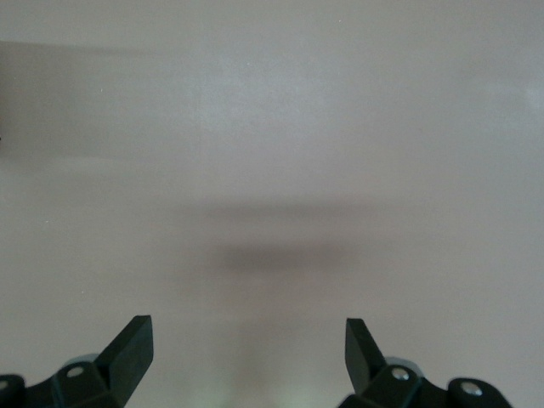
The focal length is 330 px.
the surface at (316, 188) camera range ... 57 cm
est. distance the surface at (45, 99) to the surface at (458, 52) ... 69 cm
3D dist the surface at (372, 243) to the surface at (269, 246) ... 19 cm
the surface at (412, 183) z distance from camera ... 58 cm
